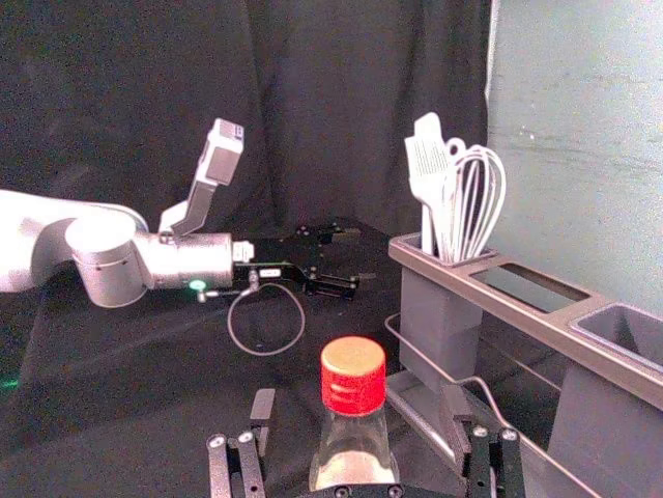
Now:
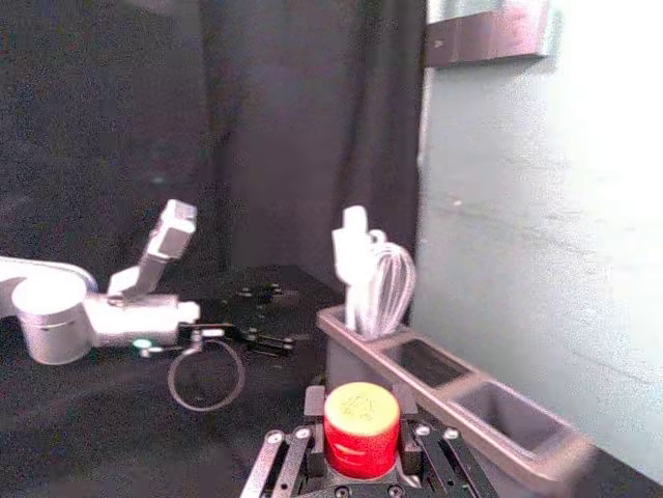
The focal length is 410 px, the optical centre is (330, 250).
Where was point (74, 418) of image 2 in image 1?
[137, 363]
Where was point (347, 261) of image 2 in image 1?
[422, 176]
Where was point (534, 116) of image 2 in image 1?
[635, 15]
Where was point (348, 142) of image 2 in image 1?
[405, 76]
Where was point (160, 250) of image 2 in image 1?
[207, 176]
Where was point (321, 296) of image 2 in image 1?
[382, 243]
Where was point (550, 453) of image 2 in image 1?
out of view
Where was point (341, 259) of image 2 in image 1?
[414, 174]
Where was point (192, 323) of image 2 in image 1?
[247, 262]
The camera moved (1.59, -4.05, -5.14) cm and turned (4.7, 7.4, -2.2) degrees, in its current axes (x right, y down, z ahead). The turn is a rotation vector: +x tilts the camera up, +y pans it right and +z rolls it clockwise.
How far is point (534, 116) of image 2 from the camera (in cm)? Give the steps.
Match in image 1: (635, 15)
Lens distortion: small
Without the rotation = (635, 15) rotated by (-4.7, -7.4, 2.2) degrees = (557, 84)
Parallax in y = 84 − 116 = -32 px
Pixels from centre = 84 − 250 = -166 px
Depth = (focal length × move down − pixels from centre × move ahead) ÷ parallax = (410 × (-4.05) − (-166) × (-5.14)) ÷ (-32) = (-1660.5 − 853.24) ÷ (-32) = -2513.74 ÷ (-32) = 78.6 cm
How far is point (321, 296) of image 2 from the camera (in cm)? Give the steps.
Match in image 1: (382, 243)
Lens distortion: small
Without the rotation = (382, 243) rotated by (-4.7, -7.4, 2.2) degrees = (328, 278)
Parallax in y = 278 − 296 = -18 px
Pixels from centre = 278 − 250 = 28 px
Depth = (focal length × move down − pixels from centre × move ahead) ÷ parallax = (410 × (-4.05) − 28 × (-5.14)) ÷ (-18) = (-1660.5 − (-143.92)) ÷ (-18) = -1516.58 ÷ (-18) = 84.3 cm
